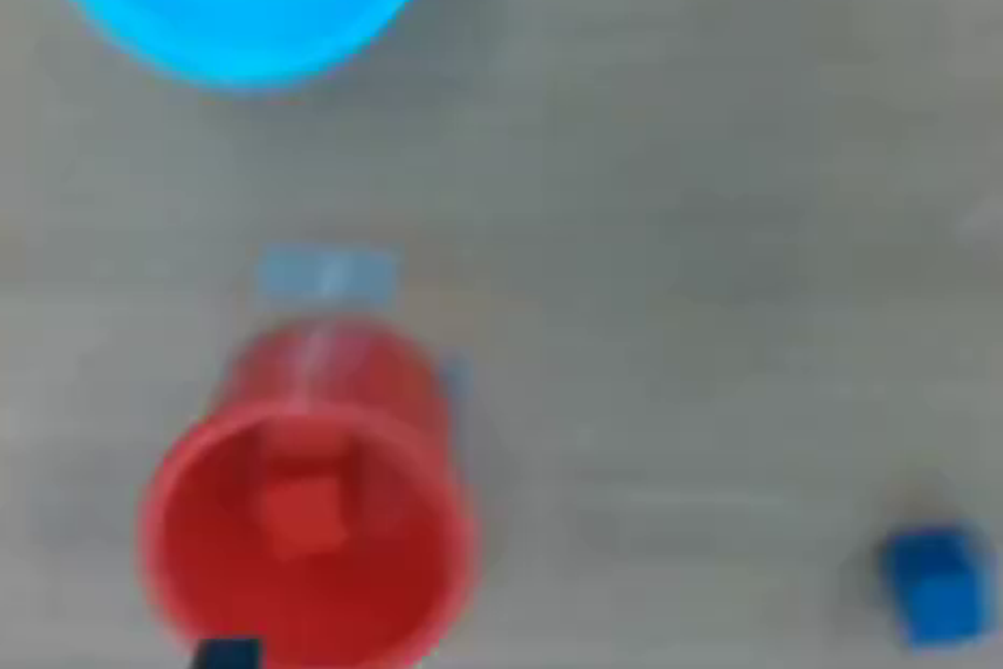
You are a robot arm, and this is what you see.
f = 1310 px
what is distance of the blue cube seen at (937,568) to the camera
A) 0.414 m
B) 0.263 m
A) 0.414 m
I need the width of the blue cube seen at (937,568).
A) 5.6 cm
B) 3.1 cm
B) 3.1 cm
